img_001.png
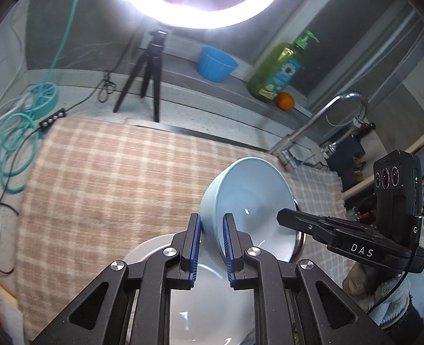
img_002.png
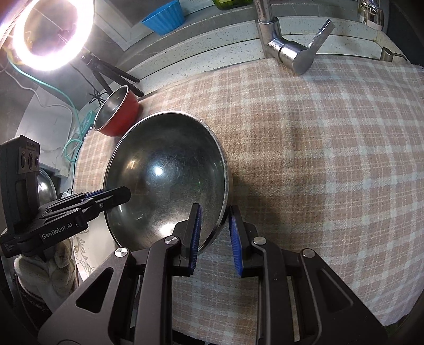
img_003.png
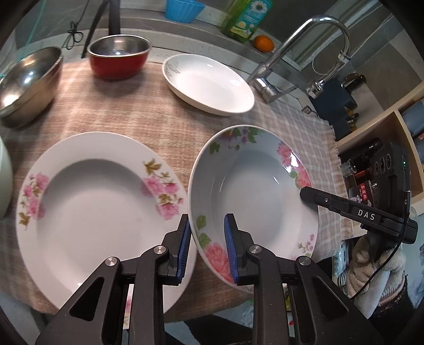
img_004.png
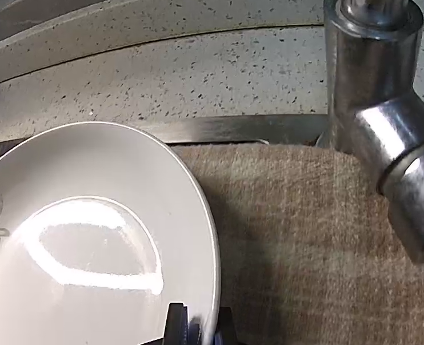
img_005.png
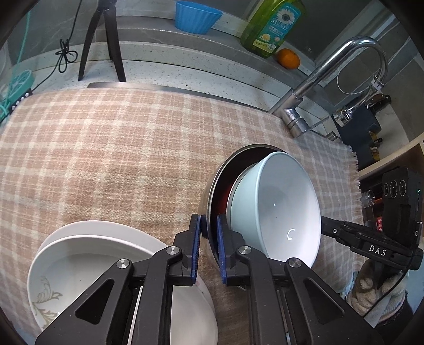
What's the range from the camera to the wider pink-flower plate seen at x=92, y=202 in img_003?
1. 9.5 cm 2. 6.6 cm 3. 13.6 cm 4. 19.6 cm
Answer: 3
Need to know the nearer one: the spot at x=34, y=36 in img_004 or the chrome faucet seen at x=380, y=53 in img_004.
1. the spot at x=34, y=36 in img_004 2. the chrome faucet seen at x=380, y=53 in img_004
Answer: 2
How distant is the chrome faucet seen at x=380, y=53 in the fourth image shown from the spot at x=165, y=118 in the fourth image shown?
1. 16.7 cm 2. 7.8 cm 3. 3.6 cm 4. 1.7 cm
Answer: 1
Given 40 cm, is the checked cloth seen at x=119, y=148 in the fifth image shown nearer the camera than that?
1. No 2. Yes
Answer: 2
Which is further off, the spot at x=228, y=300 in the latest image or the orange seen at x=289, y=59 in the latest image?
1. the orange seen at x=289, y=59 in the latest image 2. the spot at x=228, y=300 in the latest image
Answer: 1
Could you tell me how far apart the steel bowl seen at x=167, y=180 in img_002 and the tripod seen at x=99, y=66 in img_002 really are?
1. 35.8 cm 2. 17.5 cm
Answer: 1
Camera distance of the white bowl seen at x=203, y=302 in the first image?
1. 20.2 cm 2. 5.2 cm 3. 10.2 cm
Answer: 1
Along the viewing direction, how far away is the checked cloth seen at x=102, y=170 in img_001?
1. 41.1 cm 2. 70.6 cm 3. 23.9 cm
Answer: 3
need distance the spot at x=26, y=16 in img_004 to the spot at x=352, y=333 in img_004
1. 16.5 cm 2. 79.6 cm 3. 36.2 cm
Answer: 3
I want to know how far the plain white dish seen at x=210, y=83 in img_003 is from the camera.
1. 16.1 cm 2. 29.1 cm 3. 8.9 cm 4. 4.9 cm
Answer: 2
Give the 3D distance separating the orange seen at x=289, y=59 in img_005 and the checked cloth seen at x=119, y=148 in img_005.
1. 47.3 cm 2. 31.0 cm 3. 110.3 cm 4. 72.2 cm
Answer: 1
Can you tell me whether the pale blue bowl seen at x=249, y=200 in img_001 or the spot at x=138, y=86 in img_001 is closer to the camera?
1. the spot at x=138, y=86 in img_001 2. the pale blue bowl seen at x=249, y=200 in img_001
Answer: 2
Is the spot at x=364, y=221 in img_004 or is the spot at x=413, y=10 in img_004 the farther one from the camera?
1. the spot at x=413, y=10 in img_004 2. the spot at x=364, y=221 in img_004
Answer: 2
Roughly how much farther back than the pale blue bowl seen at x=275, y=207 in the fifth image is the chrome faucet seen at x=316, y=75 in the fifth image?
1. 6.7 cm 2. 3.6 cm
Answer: 1
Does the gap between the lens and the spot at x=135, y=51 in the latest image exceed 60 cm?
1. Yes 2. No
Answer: 2
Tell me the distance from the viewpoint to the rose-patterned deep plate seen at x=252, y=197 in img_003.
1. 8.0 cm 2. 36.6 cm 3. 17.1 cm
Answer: 3
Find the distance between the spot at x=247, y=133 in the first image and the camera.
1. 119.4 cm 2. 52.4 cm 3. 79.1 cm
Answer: 2
